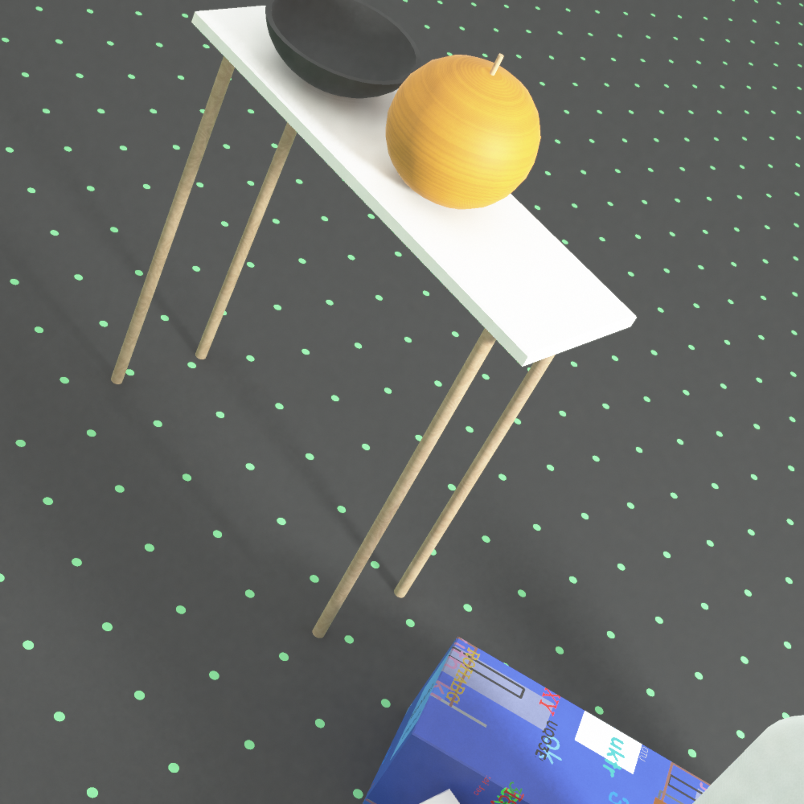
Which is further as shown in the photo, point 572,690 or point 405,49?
point 572,690

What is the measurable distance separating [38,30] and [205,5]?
0.576 feet

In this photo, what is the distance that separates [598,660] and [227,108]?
21.15 inches

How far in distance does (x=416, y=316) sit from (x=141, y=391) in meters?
0.240

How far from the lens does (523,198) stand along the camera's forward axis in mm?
1211

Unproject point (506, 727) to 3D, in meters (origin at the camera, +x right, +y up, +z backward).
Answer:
(0.052, -0.161, -0.710)

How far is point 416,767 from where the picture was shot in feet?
2.291

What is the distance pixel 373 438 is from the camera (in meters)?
0.929

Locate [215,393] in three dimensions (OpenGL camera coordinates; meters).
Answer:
(-0.118, 0.005, -0.902)

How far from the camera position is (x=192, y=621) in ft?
2.532

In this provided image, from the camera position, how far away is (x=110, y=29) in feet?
3.774

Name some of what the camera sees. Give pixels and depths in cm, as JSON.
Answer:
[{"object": "bowl", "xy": [342, 46], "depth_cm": 74.6}]

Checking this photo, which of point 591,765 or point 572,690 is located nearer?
point 591,765

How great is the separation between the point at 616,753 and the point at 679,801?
0.039m

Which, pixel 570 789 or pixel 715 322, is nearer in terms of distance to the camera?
pixel 570 789

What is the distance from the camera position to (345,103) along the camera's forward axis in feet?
2.352

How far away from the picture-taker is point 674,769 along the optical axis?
2.405 ft

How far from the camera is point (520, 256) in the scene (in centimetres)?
68.0
